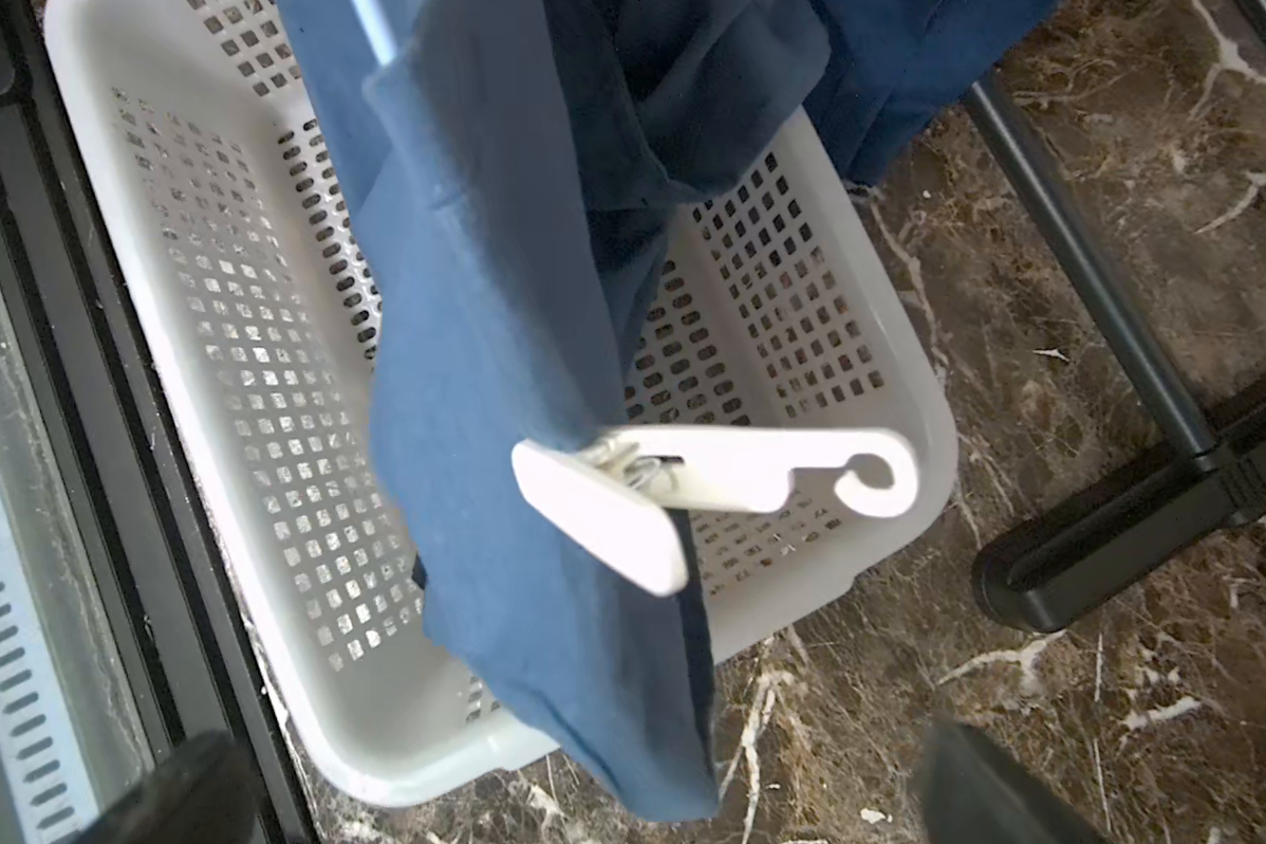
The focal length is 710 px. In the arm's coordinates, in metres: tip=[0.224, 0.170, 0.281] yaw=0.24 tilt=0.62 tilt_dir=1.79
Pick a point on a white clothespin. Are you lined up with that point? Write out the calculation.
White clothespin: at (668, 489)
Where the gripper would land if it went straight down: (580, 557)
Gap right in the picture ≈ 0.013 m
Gap up in the picture ≈ 0.034 m
Picture right, in the arm's axes = (cos(yaw), sin(yaw)) = (cos(0.24), sin(0.24)) = (0.971, 0.238)
Picture up, in the arm's axes = (-sin(yaw), cos(yaw)) = (-0.238, 0.971)
Move = gap right * picture right + gap up * picture up = 0.013 * (0.971, 0.238) + 0.034 * (-0.238, 0.971) = (0.005, 0.036) m
Goal = tip + move = (0.224, 0.170) + (0.005, 0.036) = (0.229, 0.206) m
Distance to move = sqrt(0.005^2 + 0.036^2) = 0.036 m
Lined up (within 0.02 m)? 0.036 >= 0.02, so no
